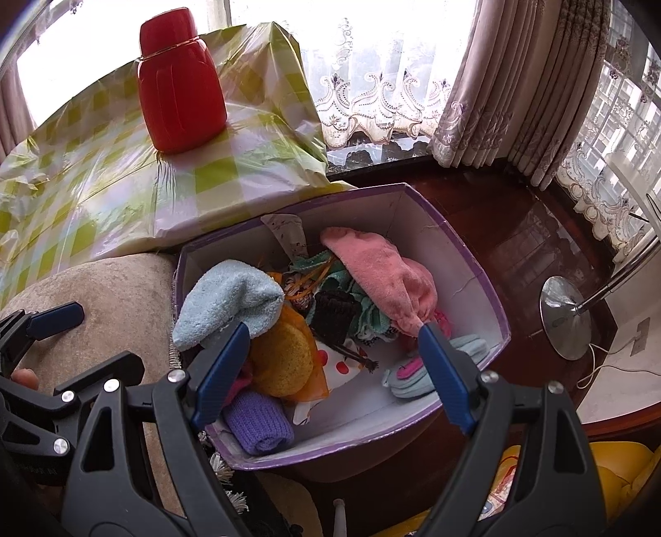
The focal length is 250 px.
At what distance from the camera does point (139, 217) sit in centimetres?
24.5

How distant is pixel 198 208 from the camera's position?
251 mm

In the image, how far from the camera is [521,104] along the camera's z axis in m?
0.885

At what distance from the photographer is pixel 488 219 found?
3.923 feet

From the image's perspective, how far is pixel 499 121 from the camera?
931mm

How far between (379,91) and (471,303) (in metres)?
0.967

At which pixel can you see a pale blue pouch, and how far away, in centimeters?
(417, 376), 24.0 centimeters

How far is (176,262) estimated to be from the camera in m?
0.254

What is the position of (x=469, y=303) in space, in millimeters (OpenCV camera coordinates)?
(164, 57, 275)

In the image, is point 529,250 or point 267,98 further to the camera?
point 529,250

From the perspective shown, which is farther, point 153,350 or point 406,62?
point 406,62

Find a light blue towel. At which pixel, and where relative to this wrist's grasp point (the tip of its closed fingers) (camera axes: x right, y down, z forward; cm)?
(231, 302), offset (-9.0, 0.3, 7.7)

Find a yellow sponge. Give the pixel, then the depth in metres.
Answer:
(281, 359), 0.228 metres

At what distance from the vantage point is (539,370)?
0.809m

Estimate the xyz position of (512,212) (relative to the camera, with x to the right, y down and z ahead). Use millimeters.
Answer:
(1079, -270, 1258)

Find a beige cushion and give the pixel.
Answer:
(116,298)

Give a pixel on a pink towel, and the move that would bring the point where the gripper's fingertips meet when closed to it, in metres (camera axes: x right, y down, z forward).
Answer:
(380, 273), offset (0.047, -0.020, 0.130)

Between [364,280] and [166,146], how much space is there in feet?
1.135

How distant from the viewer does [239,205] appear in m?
0.256

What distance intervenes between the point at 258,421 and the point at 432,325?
18.6 cm

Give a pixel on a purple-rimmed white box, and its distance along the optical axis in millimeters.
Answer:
(492, 306), 240 millimeters

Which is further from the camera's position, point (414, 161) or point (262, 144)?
point (414, 161)

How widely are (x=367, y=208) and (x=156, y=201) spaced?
0.278m
